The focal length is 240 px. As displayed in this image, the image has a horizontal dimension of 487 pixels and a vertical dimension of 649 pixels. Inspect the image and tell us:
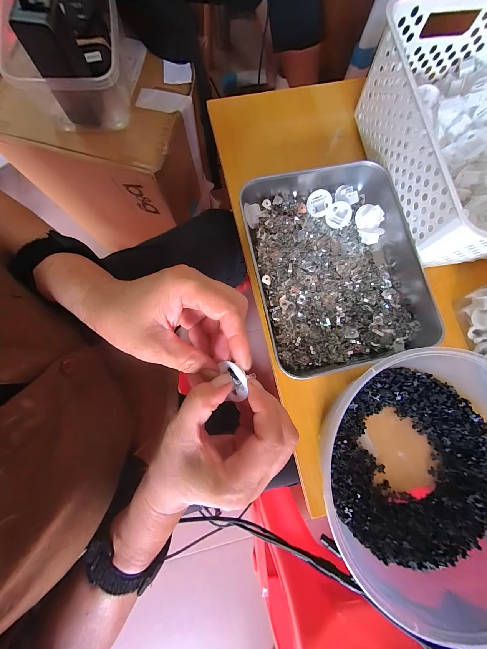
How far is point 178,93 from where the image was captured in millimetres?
459

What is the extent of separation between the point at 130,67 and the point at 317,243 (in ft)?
1.716

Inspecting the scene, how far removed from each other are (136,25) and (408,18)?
0.476 m

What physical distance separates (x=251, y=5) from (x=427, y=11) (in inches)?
22.43

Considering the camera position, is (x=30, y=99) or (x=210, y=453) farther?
(x=30, y=99)

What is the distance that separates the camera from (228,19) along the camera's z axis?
104.2cm

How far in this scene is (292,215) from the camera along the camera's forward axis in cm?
33.7

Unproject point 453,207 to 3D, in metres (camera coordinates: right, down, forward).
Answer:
(0.205, -0.115, 0.235)

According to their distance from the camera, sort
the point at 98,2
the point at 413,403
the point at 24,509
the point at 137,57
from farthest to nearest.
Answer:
the point at 137,57 → the point at 98,2 → the point at 413,403 → the point at 24,509

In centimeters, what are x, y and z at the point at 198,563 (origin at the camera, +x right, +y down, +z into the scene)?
(-13.3, 70.8, 71.2)

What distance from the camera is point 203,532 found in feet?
1.675

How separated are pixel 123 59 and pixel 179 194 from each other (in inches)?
10.22

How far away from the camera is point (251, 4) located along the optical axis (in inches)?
23.48

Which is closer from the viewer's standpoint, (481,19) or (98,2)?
(481,19)

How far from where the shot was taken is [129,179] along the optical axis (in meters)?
0.446

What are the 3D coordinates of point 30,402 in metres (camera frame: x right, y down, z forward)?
(-0.133, 0.049, 0.150)

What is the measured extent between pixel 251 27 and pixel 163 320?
5.306 ft

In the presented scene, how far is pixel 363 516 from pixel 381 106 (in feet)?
1.611

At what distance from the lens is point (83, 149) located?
1.403ft

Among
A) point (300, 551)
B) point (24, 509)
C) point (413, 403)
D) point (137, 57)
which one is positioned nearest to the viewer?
point (24, 509)

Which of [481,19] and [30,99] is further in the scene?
[30,99]

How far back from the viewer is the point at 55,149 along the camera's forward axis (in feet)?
1.398

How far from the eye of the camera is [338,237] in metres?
0.340
